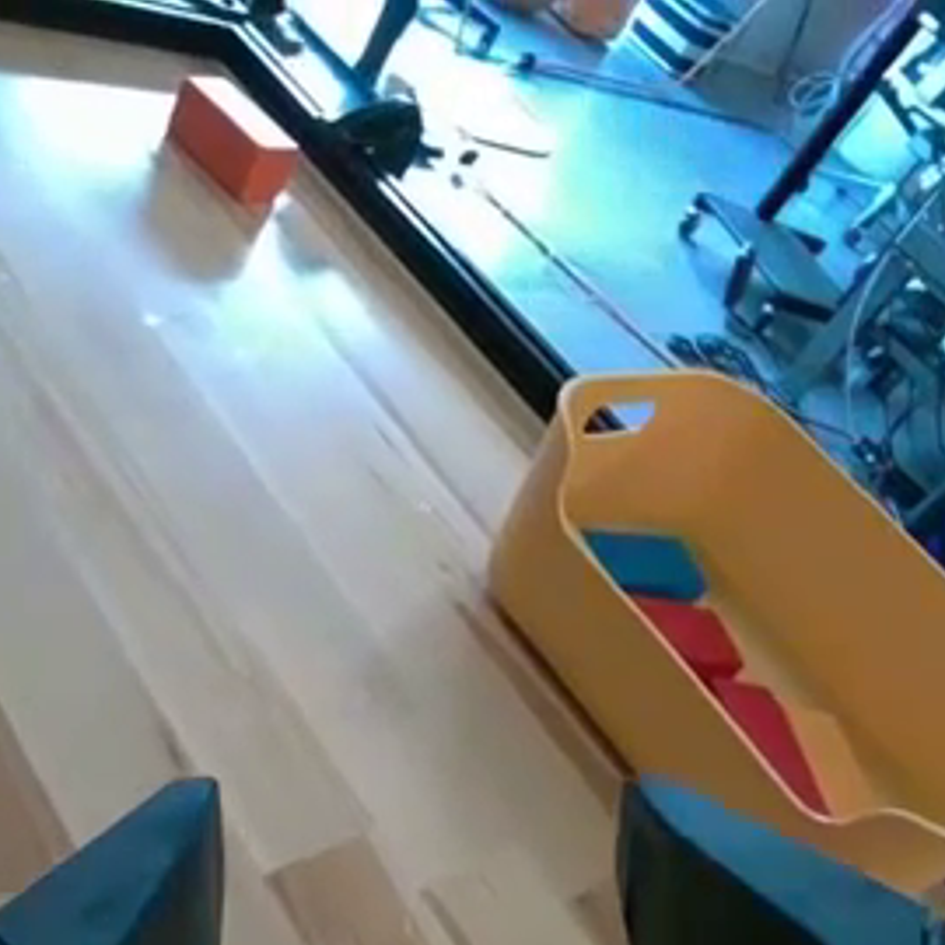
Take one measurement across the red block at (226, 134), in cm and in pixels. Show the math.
Physical span ≈ 7.0 cm
Opposite edges: (179, 92), (286, 188)
Apparent span = √((286 - 179)² + (188 - 92)²) = 144 px
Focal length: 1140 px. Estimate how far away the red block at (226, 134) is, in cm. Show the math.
Depth = focal length · physical span / apparent span = 1140 · 7.0 / 144 = 55.4 cm
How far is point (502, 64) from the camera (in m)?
3.883
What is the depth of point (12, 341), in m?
0.406
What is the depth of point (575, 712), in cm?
40.7
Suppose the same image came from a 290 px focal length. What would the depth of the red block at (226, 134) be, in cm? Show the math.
Depth = focal length · physical span / apparent span = 290 · 7.0 / 144 = 14.1 cm
